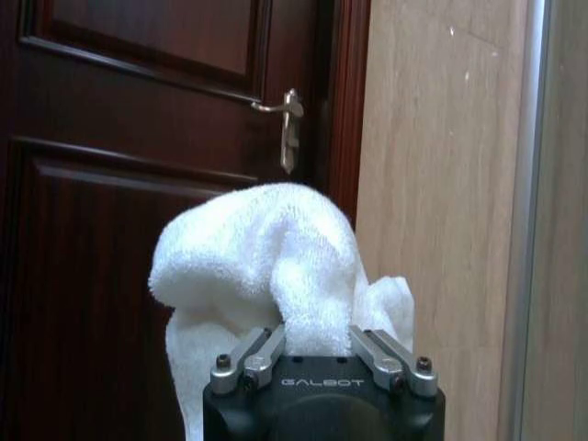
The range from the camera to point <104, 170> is 586 mm.
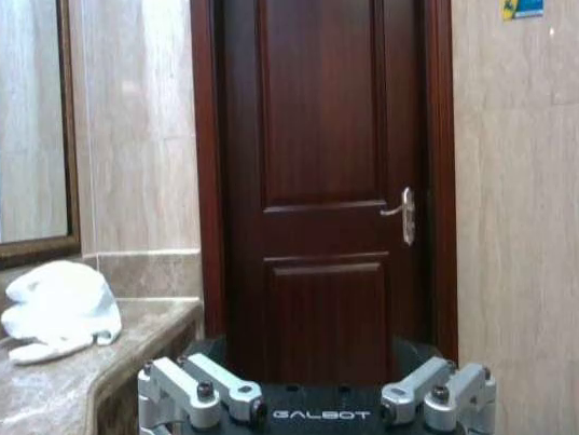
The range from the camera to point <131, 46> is 1195 mm.
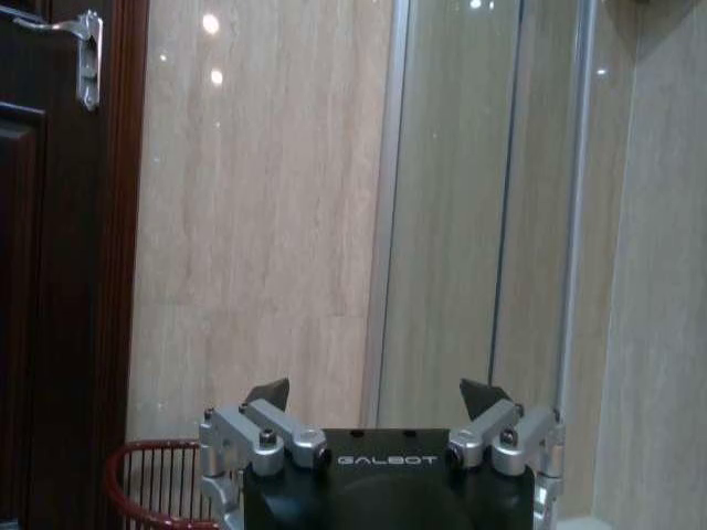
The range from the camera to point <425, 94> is 861 mm.
